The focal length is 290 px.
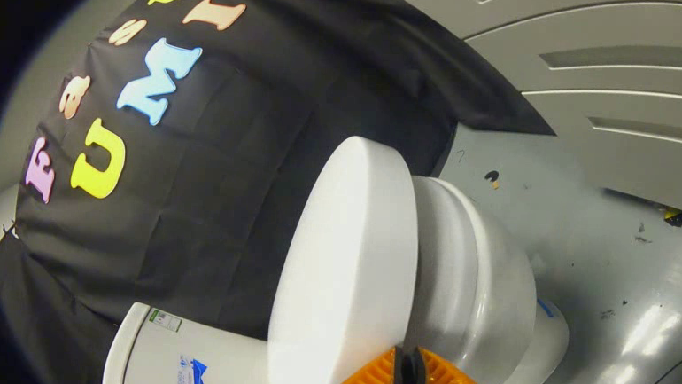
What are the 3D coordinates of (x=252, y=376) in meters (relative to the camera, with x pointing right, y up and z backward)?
(-0.157, -0.303, -0.343)

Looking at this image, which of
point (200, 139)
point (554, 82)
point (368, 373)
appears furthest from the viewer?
point (200, 139)

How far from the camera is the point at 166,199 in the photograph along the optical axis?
0.963 meters

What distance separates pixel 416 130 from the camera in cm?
110.3

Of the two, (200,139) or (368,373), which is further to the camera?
(200,139)

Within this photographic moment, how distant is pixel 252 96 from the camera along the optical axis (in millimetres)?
986

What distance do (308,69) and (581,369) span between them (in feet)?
4.194

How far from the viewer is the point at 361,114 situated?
1058 mm

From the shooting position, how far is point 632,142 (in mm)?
213

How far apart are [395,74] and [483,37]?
844 millimetres

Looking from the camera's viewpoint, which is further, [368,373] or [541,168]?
[541,168]

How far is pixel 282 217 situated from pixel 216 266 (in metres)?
0.340

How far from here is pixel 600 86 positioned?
19.0 centimetres

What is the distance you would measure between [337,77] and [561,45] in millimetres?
930

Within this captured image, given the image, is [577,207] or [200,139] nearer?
[577,207]

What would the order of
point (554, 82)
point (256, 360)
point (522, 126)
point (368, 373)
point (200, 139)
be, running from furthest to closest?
point (200, 139), point (522, 126), point (256, 360), point (554, 82), point (368, 373)

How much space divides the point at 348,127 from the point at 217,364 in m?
0.930

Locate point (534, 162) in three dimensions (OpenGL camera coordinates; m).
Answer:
(0.517, 0.110, -0.664)

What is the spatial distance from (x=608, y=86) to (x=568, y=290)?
478mm

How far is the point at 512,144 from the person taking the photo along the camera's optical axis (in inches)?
30.42

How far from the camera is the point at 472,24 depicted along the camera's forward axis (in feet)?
0.799

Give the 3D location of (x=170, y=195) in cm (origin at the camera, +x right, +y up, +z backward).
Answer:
(-65.3, 1.1, -96.4)

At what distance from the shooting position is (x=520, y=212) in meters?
0.635
